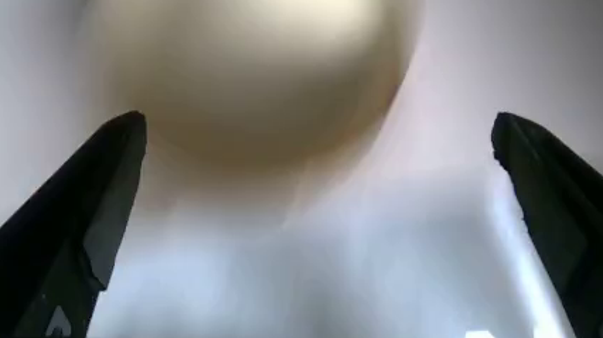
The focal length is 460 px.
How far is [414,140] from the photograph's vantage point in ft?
0.676

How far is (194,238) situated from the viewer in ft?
0.715

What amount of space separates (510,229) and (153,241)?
163mm

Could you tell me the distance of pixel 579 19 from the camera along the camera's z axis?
0.199 metres

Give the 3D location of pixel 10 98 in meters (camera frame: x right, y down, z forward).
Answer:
(-0.150, -0.036, 0.231)

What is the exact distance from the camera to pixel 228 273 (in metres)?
0.219

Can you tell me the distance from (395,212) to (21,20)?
214mm

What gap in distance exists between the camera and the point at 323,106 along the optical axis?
8.47 inches

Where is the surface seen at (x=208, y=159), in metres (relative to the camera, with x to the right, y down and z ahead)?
(-0.044, -0.005, 0.220)

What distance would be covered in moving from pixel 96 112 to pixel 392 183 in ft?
0.483

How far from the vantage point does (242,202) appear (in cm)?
21.6

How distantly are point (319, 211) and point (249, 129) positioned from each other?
0.166 feet

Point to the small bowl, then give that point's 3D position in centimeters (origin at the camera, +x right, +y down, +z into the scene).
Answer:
[255,23], at (-2.2, -7.1, 22.0)

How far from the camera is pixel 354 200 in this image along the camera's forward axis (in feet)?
0.680

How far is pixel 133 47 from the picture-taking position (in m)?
0.226
